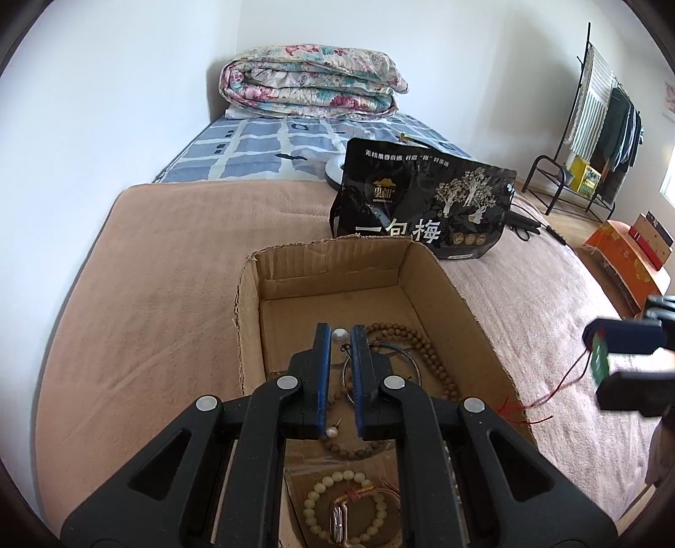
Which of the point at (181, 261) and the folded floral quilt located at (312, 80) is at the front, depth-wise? Between the folded floral quilt located at (312, 80) and the point at (181, 261), the nearer to the camera turns out to be the point at (181, 261).
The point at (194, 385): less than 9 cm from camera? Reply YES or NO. NO
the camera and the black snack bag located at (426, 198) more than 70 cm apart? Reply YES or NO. NO
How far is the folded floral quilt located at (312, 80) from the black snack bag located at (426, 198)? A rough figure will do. Measured point to point, the folded floral quilt located at (312, 80) and the black snack bag located at (426, 198) are 84 cm apart.
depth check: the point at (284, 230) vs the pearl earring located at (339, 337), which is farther Between the pearl earring located at (339, 337) and the point at (284, 230), the one that lies farther from the camera is the point at (284, 230).
